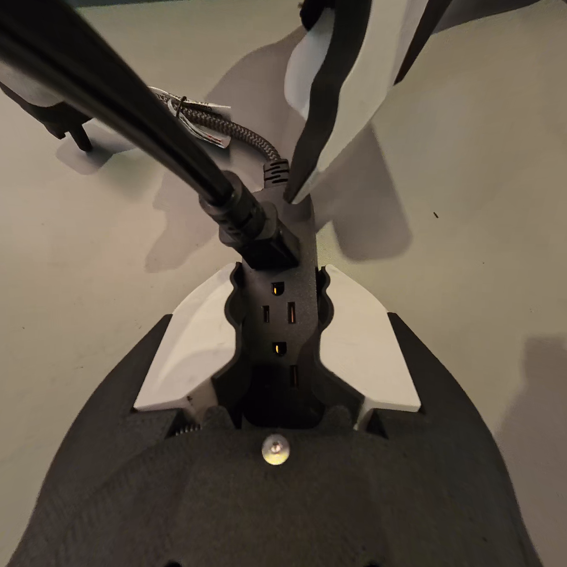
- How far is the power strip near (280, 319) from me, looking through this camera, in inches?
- ~4.5 in
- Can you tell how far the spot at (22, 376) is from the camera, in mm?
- ~134 mm
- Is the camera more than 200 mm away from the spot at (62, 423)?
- no
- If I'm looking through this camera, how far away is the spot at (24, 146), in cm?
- ~16.6 cm
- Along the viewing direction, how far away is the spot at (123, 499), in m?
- ~0.043 m
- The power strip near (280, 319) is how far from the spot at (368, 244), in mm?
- ~80 mm
